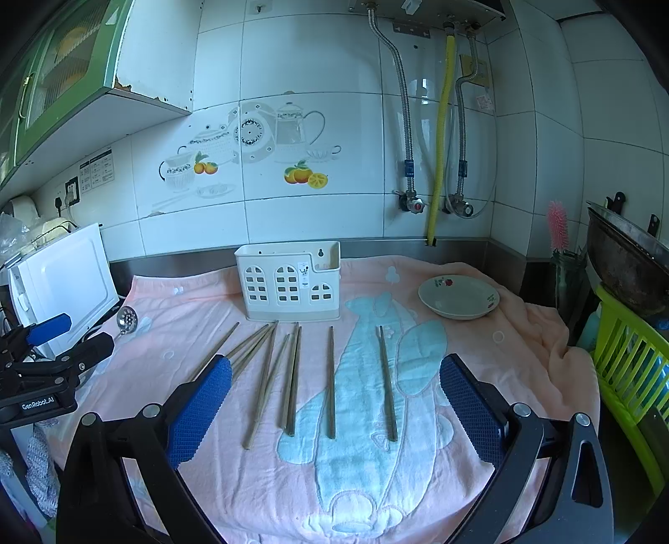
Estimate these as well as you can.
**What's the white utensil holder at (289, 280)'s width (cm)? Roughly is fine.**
~19 centimetres

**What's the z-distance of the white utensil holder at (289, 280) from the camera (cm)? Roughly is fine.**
~46 centimetres

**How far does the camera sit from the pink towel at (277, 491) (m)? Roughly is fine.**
~0.20 metres

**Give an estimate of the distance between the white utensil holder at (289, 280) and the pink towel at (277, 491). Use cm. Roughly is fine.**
~35 centimetres

